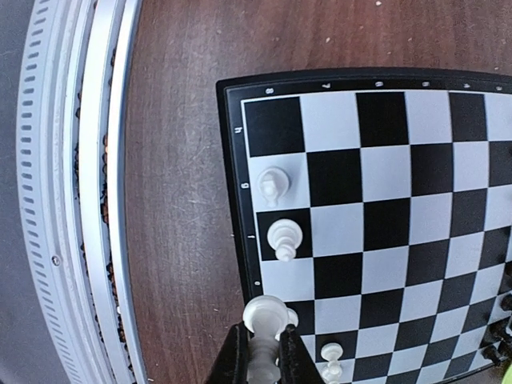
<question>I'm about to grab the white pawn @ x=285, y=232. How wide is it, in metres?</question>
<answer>0.019 metres.</answer>
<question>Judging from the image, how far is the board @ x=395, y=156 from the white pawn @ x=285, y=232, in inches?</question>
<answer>3.1 inches.</answer>
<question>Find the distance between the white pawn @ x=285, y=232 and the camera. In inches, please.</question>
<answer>5.9 inches.</answer>
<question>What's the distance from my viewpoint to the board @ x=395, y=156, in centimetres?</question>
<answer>14.3 centimetres.</answer>
